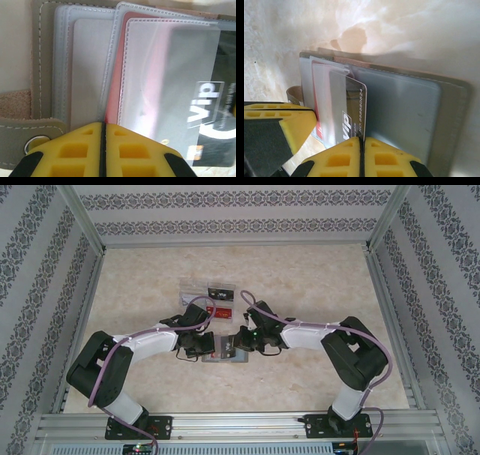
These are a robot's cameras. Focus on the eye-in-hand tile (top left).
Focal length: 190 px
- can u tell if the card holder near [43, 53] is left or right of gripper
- Hmm, left.
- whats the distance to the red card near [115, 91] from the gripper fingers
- 23 mm, roughly.
